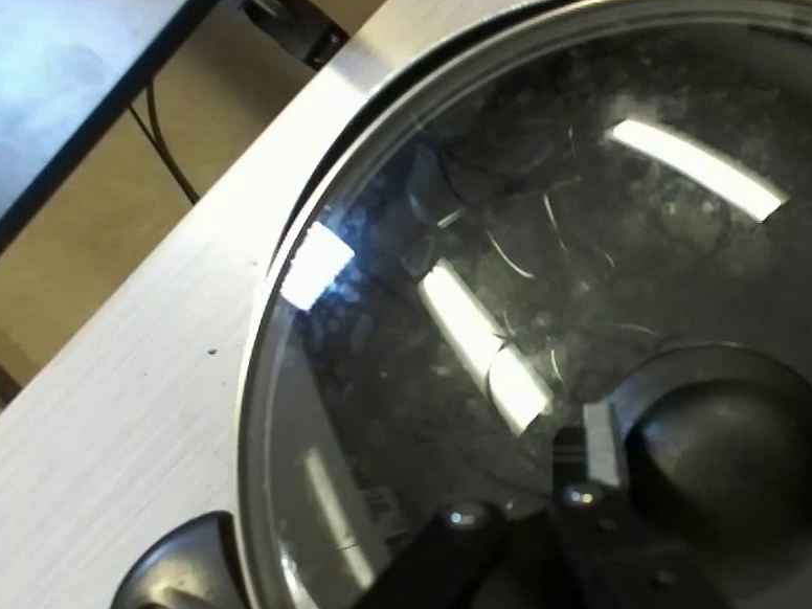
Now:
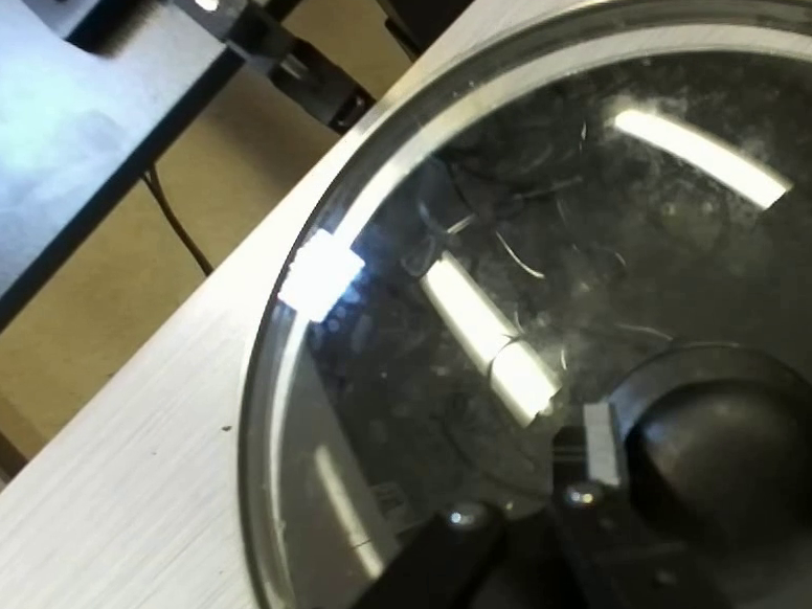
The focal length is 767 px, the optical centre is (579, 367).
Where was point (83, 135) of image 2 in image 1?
[68, 67]
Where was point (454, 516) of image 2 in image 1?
on the gripper
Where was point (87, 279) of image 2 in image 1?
[88, 227]
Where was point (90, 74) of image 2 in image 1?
[73, 8]
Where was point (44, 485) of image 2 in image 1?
[43, 404]
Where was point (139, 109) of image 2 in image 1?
[120, 43]
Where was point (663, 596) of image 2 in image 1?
on the gripper
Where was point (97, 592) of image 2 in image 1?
[95, 503]
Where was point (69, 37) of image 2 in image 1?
out of view
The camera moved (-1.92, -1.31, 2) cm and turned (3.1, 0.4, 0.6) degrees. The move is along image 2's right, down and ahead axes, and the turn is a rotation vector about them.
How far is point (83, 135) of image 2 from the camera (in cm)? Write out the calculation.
Match in image 1: (68, 67)
Lens distortion: small
Without the rotation = (68, 67) rotated by (-3.1, -0.4, -0.6) degrees = (67, 118)
Parallax in y = 118 - 135 = -17 px
Pixels from centre = 118 - 367 = -249 px
Depth = (focal length * move down - pixels from centre * move ahead) / parallax = (767 * (-1.31) - (-249) * 2) / (-17) = (-1004.77 - (-498)) / (-17) = -506.77 / (-17) = 29.8 cm
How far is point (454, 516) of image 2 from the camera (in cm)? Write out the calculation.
Match in image 1: it moves with the camera, so can't triangulate
Estimated depth ≈ 11.8 cm
